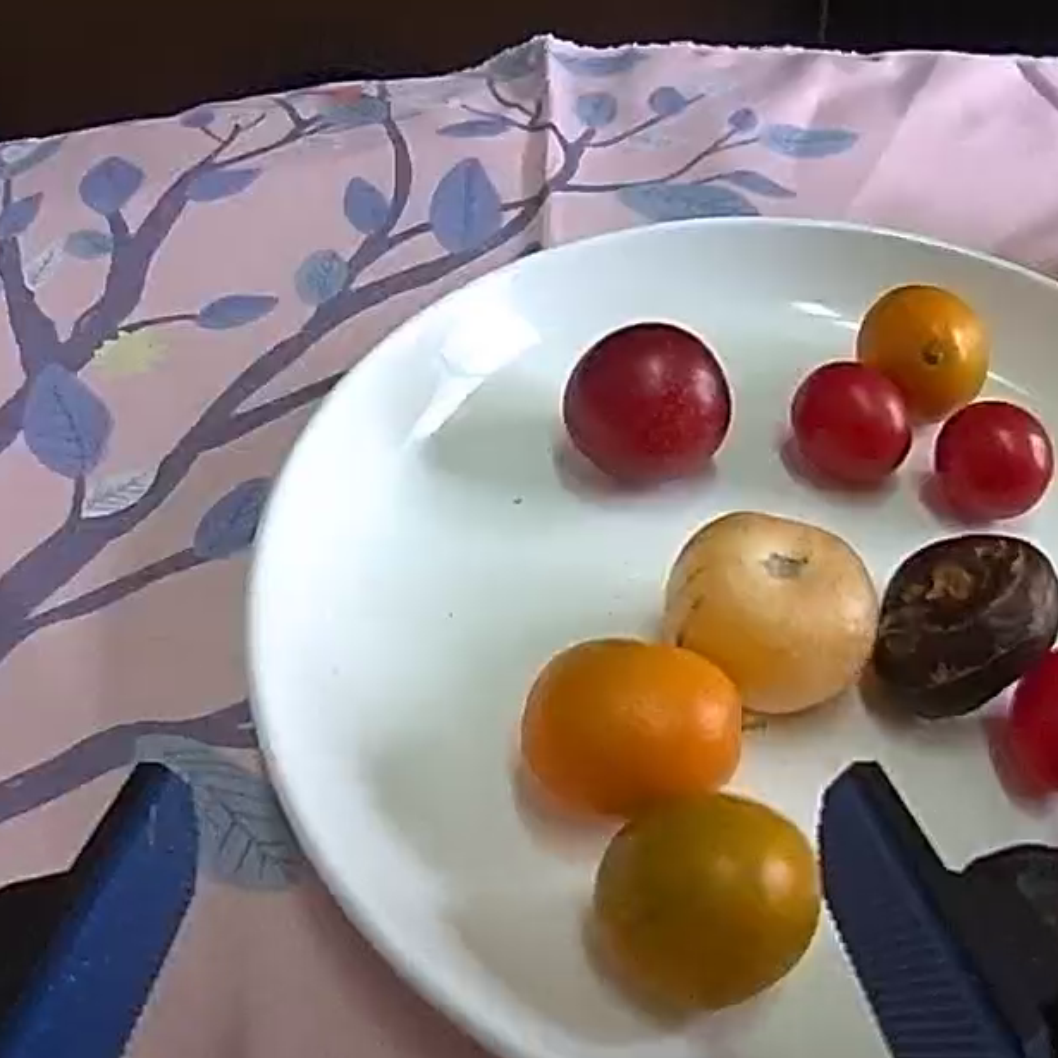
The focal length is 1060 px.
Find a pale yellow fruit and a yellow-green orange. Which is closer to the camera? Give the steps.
Pale yellow fruit: at (773, 596), depth ≈ 19.7 cm
Yellow-green orange: at (707, 900), depth ≈ 15.4 cm
Comparison: 15.4 < 19.7
Closer: yellow-green orange
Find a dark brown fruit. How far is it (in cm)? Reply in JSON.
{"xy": [965, 599], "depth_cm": 20.1}
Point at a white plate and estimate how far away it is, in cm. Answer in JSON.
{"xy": [420, 484], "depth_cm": 25.4}
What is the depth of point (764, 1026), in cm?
16.6
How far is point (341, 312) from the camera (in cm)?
32.8
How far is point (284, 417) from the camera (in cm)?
29.6
